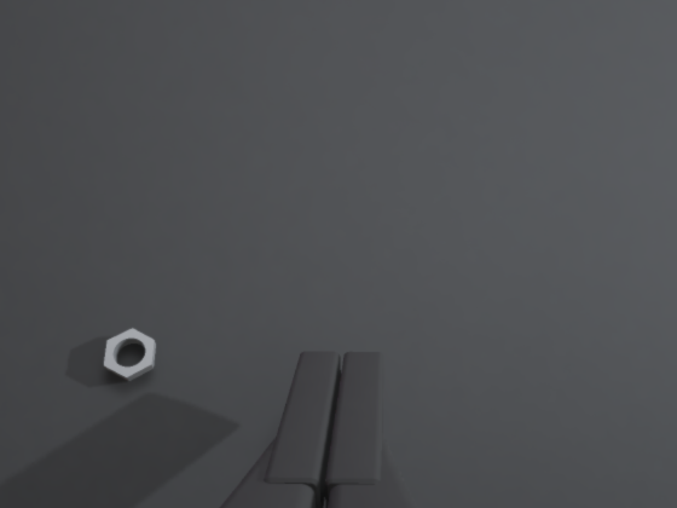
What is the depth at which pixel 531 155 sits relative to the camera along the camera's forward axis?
17.9cm

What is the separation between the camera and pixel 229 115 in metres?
0.153

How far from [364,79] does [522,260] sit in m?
0.084

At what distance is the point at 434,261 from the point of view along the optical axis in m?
0.150

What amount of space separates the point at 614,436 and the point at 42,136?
0.597 feet

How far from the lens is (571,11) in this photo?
8.81 inches

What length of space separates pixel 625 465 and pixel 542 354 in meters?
0.039

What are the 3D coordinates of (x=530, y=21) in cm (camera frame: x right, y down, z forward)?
(8.7, -10.6, 21.2)

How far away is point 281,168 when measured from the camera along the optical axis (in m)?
0.150

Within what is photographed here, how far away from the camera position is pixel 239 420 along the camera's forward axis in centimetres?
12.0

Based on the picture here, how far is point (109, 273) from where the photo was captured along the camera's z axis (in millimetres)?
127

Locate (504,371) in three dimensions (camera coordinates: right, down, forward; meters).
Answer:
(0.049, 0.035, 0.141)

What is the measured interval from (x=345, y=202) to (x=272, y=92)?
0.045 metres

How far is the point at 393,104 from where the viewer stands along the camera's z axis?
17.2 centimetres
